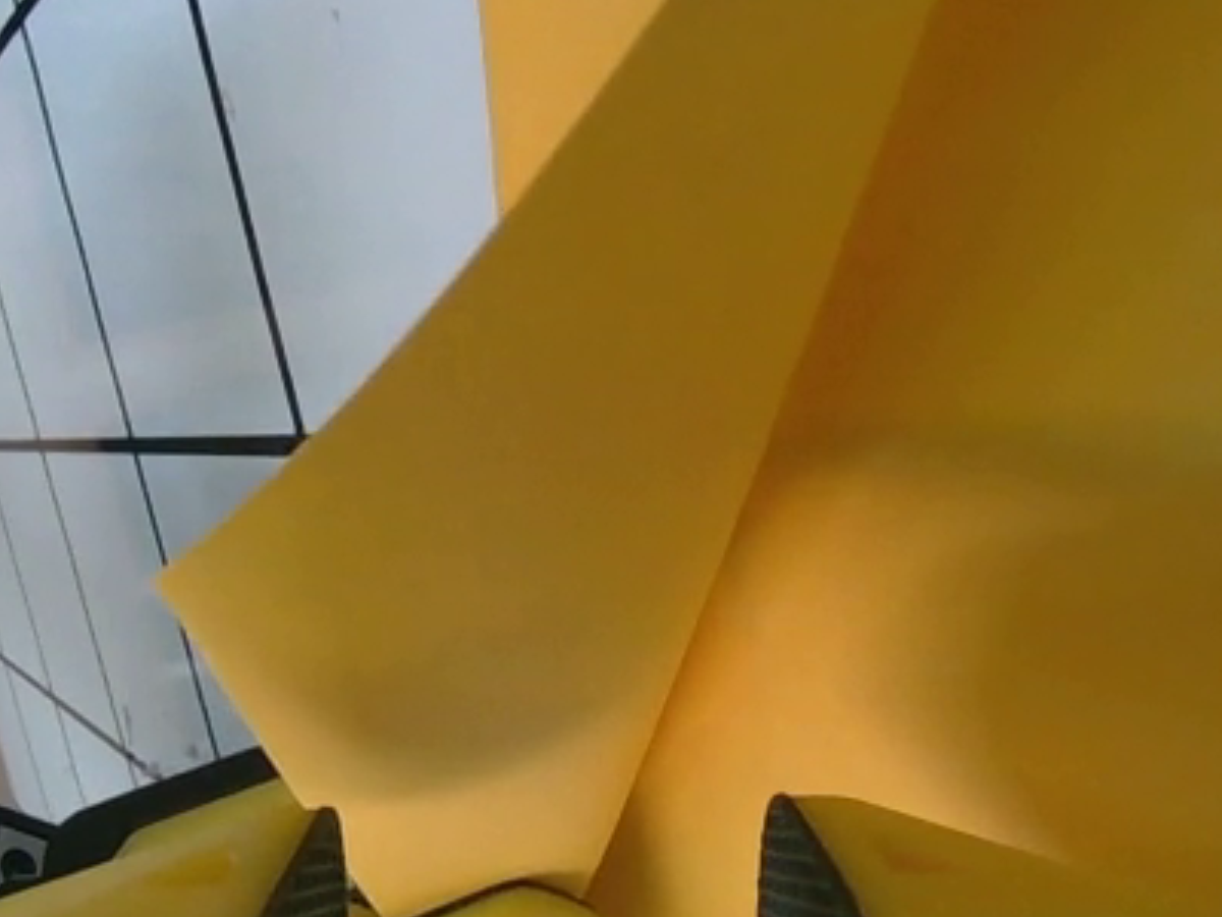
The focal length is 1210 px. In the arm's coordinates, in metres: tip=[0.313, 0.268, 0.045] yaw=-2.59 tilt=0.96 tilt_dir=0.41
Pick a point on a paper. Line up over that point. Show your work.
Paper: at (1018, 282)
Spot straight below the gripper: (846, 717)
Error right in the picture ≈ 0.012 m
Error up in the picture ≈ 0.043 m
Picture right, in the arm's axes = (cos(yaw), sin(yaw)) = (cos(-2.59), sin(-2.59)) = (-0.852, -0.524)
Picture up, in the arm's axes = (-sin(yaw), cos(yaw)) = (0.524, -0.852)
Move = error right · picture right + error up · picture up = 0.012 · (-0.852, -0.524) + 0.043 · (0.524, -0.852) = (0.012, -0.043) m
Target = tip + move = (0.313, 0.268) + (0.012, -0.043) = (0.325, 0.225) m
Distance to move = √(0.012² + (-0.043)²) = 0.045 m
Already lined up (within 0.02 m)? 0.045 ≥ 0.02, so no
